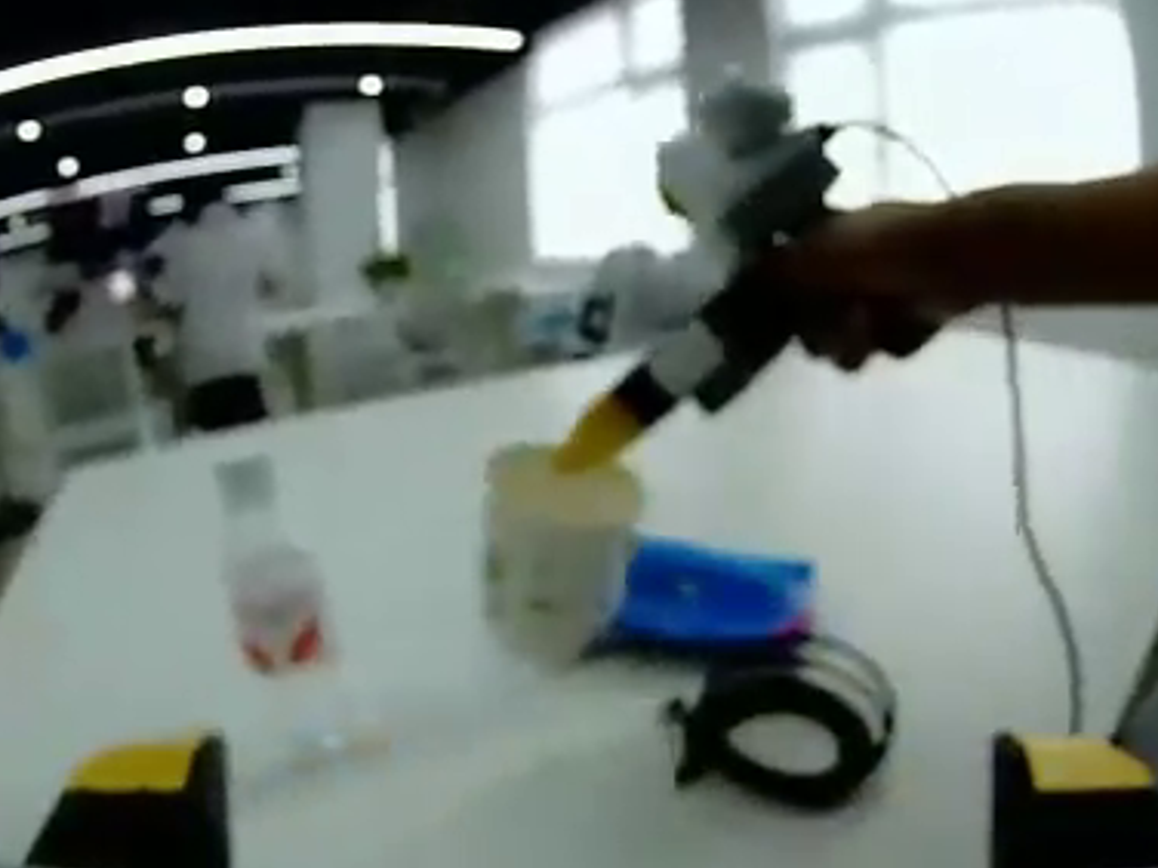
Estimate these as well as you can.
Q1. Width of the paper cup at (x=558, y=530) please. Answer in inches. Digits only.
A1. 2.4

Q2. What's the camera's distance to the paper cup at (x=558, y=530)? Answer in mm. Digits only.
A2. 258

